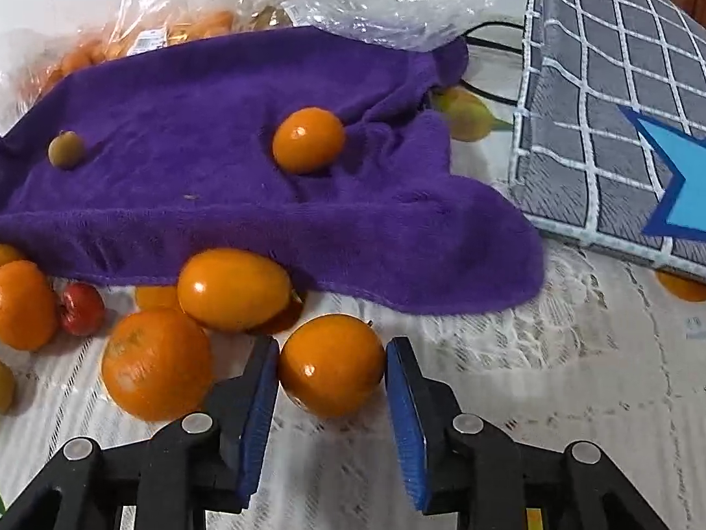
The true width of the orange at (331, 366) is 3.0cm.
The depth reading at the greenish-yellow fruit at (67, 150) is 23.2cm.
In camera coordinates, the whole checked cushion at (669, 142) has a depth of 16.9cm.
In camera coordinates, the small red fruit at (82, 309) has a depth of 14.7cm.
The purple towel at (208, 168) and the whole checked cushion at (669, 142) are 27.5cm apart.
